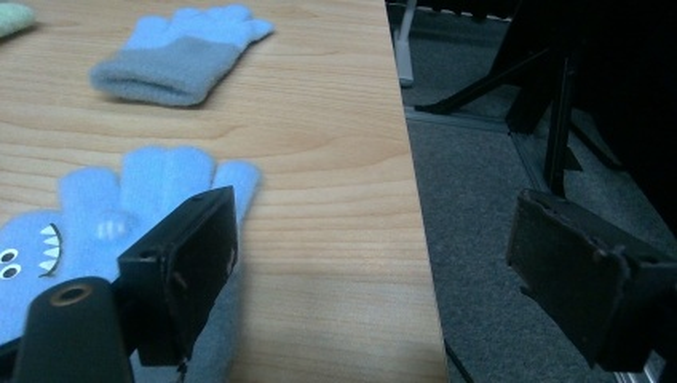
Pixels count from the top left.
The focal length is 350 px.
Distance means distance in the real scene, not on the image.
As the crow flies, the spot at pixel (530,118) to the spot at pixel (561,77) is 18.8 cm.
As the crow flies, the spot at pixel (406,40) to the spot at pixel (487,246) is 98.5 cm.
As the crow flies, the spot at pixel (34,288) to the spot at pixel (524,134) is 139.7 cm.
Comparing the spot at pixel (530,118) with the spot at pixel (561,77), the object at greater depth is the spot at pixel (530,118).
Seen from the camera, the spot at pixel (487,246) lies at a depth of 91.6 cm.
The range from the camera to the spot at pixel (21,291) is 10.6 cm.
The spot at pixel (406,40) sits 148.9 cm from the camera.
